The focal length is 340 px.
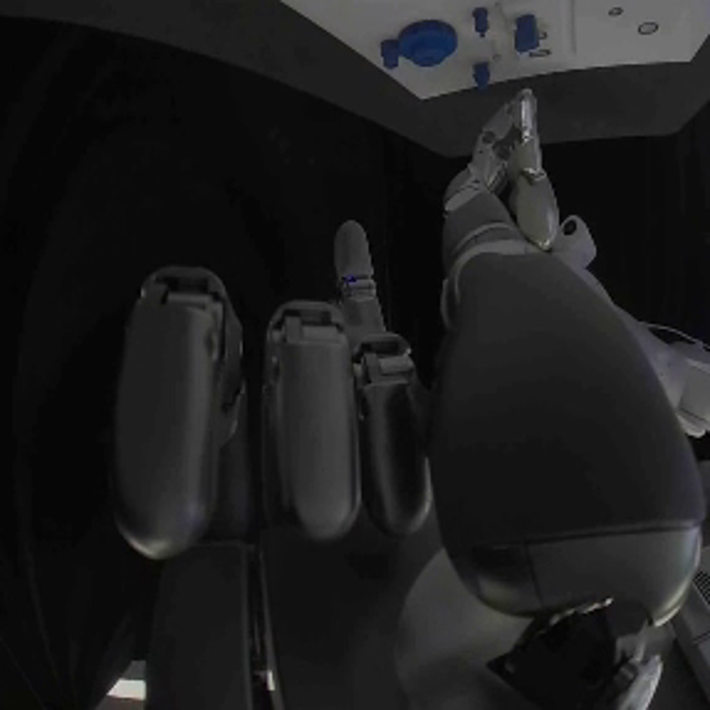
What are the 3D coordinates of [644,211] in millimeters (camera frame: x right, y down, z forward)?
(1075, -408, 877)

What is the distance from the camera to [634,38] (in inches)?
7.41

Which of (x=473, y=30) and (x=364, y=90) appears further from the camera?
(x=364, y=90)

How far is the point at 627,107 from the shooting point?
14.26 inches

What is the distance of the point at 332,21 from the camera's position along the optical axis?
0.25 m

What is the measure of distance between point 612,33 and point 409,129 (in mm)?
416

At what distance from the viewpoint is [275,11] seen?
0.764ft

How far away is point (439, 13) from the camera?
23.0 centimetres

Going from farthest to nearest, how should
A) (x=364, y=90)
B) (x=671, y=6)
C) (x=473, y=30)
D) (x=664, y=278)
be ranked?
(x=664, y=278) → (x=364, y=90) → (x=473, y=30) → (x=671, y=6)

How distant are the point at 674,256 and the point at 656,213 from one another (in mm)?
161

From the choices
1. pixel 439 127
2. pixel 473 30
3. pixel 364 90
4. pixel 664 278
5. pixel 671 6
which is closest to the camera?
pixel 671 6

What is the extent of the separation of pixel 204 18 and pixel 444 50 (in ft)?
0.77

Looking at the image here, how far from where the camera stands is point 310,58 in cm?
31.6

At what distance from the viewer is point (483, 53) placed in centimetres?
29.0

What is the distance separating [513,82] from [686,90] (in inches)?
11.28

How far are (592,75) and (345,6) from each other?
337mm

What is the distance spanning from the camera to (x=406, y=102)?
0.45m

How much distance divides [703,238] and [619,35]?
49.09 inches

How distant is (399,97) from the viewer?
43.2 centimetres

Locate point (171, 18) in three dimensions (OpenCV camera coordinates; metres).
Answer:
(-0.182, -0.227, 0.218)

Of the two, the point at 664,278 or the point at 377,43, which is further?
the point at 664,278

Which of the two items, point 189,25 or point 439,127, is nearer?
point 189,25

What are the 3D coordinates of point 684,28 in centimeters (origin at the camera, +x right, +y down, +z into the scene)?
(30.7, -24.9, 14.4)
